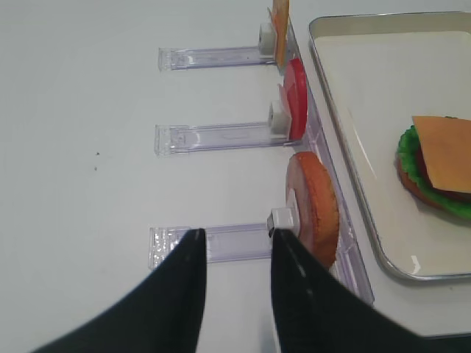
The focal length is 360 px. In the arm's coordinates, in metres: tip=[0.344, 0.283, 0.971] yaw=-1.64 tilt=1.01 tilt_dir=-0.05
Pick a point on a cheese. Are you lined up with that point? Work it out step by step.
Cheese: pixel (444, 136)
Going straight down, the gripper lands at: (245, 347)
Offset right in the picture ≈ 0.192 m
Offset up in the picture ≈ 0.171 m
Picture right, in the arm's axes = (cos(yaw), sin(yaw)) = (cos(-1.64), sin(-1.64)) = (-0.069, -0.998)
Picture up, in the arm's axes = (-sin(yaw), cos(yaw)) = (0.998, -0.069)
Move = offset right × picture right + offset up × picture up = 0.192 × (-0.069, -0.998) + 0.171 × (0.998, -0.069) = (0.157, -0.203) m
Target = tip + move = (0.344, 0.283) + (0.157, -0.203) = (0.501, 0.080) m
Distance to move = √(0.157² + (-0.203)²) = 0.257 m
Lined up (within 0.02 m)? 0.257 ≥ 0.02, so no
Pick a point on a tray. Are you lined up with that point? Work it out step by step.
Tray: pixel (390, 69)
Going straight down, the gripper lands at: (245, 347)
Offset right in the picture ≈ 0.195 m
Offset up in the picture ≈ 0.321 m
Picture right, in the arm's axes = (cos(yaw), sin(yaw)) = (cos(-1.64), sin(-1.64)) = (-0.069, -0.998)
Picture up, in the arm's axes = (-sin(yaw), cos(yaw)) = (0.998, -0.069)
Move = offset right × picture right + offset up × picture up = 0.195 × (-0.069, -0.998) + 0.321 × (0.998, -0.069) = (0.307, -0.217) m
Target = tip + move = (0.344, 0.283) + (0.307, -0.217) = (0.651, 0.066) m
Distance to move = √(0.307² + (-0.217)²) = 0.376 m
Lined up (within 0.02 m)? 0.376 ≥ 0.02, so no
